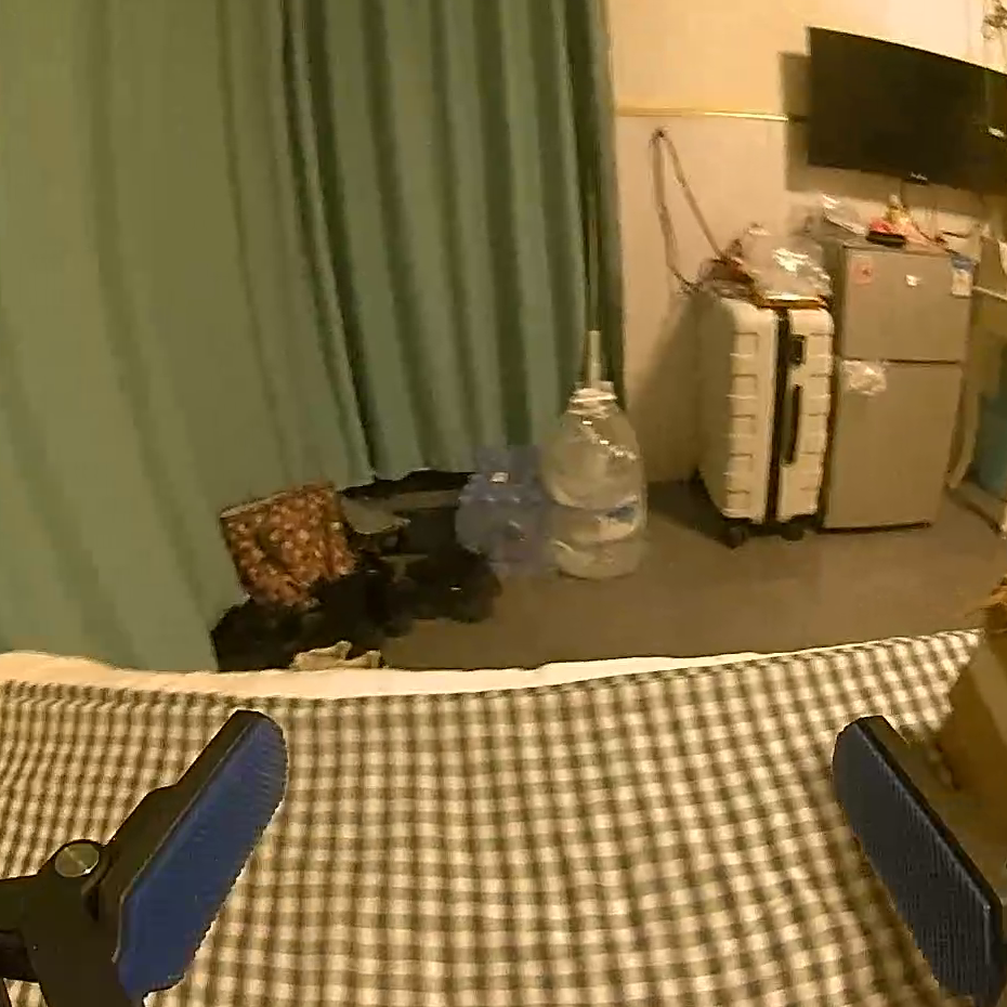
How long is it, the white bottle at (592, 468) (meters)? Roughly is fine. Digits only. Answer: 0.46
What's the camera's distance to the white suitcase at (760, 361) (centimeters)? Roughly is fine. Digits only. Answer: 150
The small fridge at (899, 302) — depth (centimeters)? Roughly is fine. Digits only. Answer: 143
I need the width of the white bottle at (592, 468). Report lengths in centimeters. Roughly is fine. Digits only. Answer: 24
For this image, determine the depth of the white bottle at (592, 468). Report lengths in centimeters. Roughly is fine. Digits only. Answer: 151
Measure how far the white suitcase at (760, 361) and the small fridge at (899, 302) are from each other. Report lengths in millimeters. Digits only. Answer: 405
